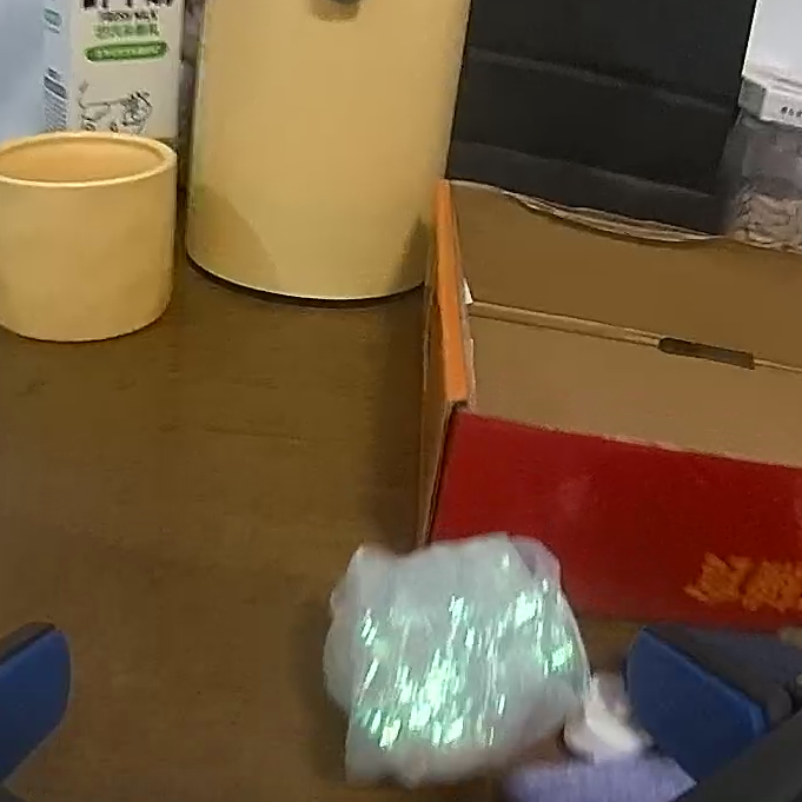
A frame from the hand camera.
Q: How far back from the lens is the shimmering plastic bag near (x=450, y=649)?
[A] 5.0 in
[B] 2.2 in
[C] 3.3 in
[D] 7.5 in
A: [D]
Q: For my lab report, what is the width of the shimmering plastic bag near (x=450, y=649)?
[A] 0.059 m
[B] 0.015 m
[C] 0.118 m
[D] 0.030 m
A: [A]
